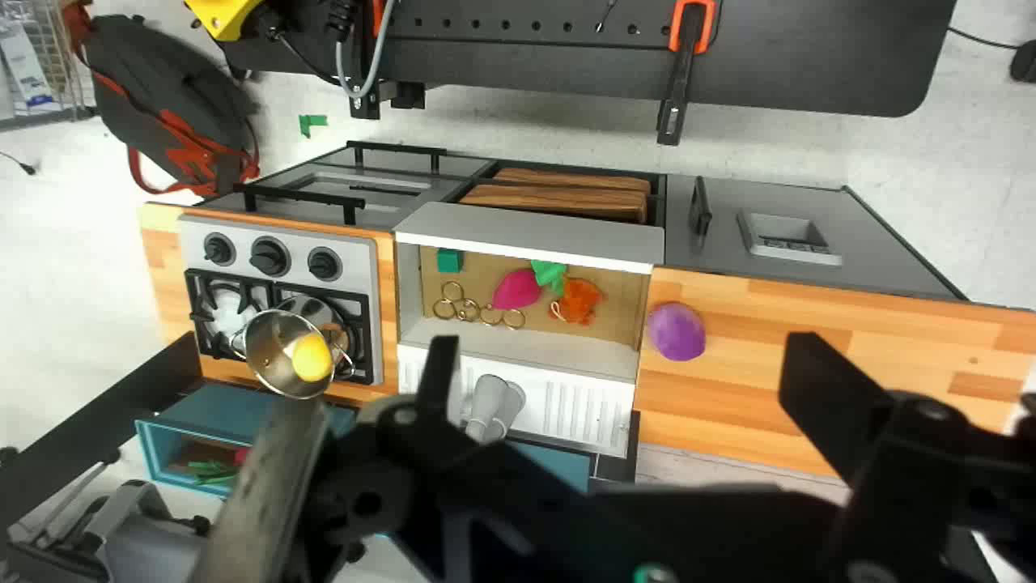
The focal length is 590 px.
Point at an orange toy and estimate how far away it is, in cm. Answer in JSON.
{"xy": [573, 308], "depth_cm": 81.4}
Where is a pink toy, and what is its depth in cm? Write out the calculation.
Pixel: (515, 294)
Endpoints: (493, 296), (537, 284)
Apparent size = √((537 - 493)² + (296 - 284)²) = 46 px
Real size ≈ 6.6 cm
Distance from the camera = focal length · real size / apparent size = 590 · 6.6 / 46 = 84.7 cm
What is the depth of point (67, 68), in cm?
143.6
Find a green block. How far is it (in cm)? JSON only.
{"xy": [447, 256], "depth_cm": 83.5}
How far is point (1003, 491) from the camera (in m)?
0.11
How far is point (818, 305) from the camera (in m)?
0.66
